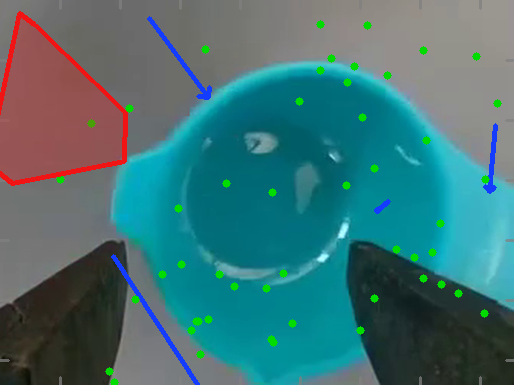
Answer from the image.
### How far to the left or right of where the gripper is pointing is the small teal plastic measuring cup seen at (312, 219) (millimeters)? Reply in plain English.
Estimate: 27 mm right.

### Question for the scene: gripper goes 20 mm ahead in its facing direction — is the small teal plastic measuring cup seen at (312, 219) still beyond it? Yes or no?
Yes.

